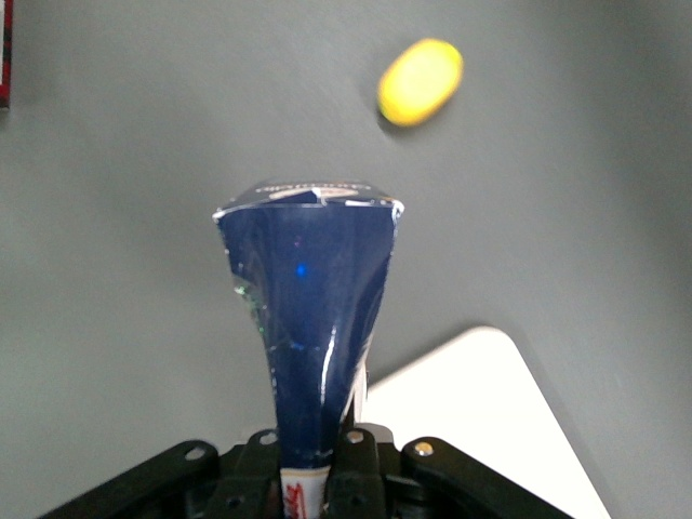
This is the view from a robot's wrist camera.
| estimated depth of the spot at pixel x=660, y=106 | 402 millimetres. |
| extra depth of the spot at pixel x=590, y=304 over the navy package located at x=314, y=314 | 341 millimetres. |
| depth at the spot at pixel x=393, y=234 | 122 millimetres. |
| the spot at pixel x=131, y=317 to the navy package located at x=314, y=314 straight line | 438 millimetres. |
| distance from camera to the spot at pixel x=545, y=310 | 451 millimetres. |
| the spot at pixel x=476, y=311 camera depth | 457 millimetres. |
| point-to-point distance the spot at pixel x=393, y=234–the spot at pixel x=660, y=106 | 427 millimetres. |
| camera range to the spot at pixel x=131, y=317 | 472 millimetres. |
